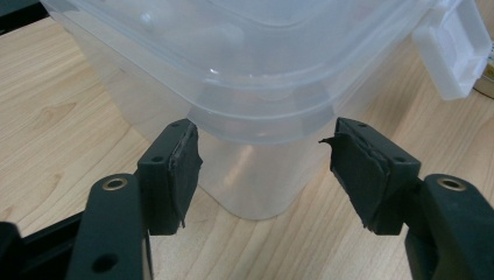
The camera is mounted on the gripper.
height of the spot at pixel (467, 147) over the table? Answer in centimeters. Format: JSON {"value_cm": 0}
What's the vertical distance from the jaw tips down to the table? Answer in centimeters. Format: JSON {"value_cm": 7}
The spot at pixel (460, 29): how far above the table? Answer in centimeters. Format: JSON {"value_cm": 6}
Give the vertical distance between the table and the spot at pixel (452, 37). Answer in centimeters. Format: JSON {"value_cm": 6}
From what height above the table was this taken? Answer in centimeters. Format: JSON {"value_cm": 16}
